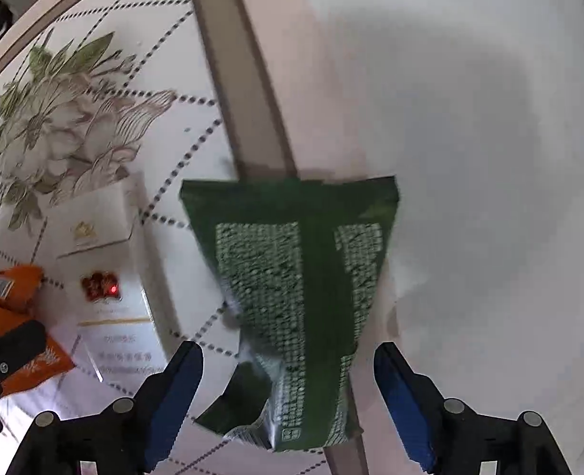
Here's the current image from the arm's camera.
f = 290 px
The spot at 416,254 is how far from the camera? (Unit: cm) Use a full sentence.
The spot at 416,254 sits 13.7 centimeters from the camera.

The spot at 105,88 is how far from the camera? (Unit: cm) Use a full sentence.
The spot at 105,88 sits 12.8 centimeters from the camera.

The spot at 387,206 is how far from the camera? (Unit: cm) Use a full sentence.
The spot at 387,206 sits 13.0 centimeters from the camera.

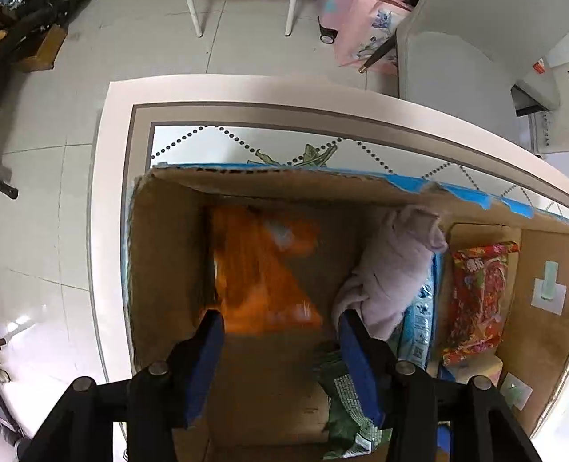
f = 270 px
The spot at 236,40 is how far from the camera? (Unit: cm) Use a full sentence.
The spot at 236,40 sits 82.8 centimeters from the camera.

The spot at 429,116 is how far from the camera? (Unit: cm) Use a full sentence.
The spot at 429,116 sits 19.6 centimeters from the camera.

The spot at 374,400 is how far from the camera? (Unit: cm) Use a full sentence.
The spot at 374,400 sits 6.4 centimeters from the camera.

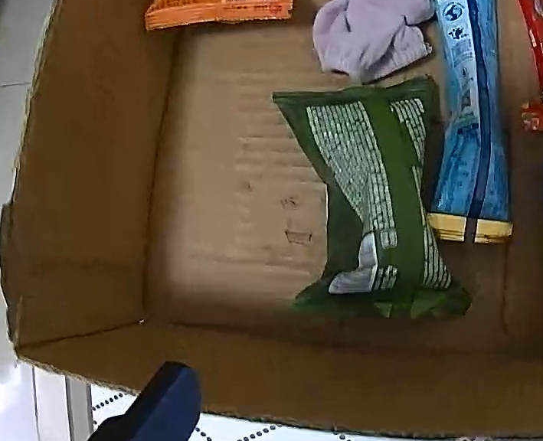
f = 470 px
The spot at 57,390 is how far from the camera? (Unit: cm) Use a full sentence.
The spot at 57,390 sits 29.6 centimeters from the camera.

The spot at 34,276 is how far from the camera? (Unit: cm) Use a full sentence.
The spot at 34,276 sits 18.1 centimeters from the camera.

The spot at 439,331 is how far from the camera? (Unit: cm) Use a full sentence.
The spot at 439,331 sits 21.9 centimeters from the camera.

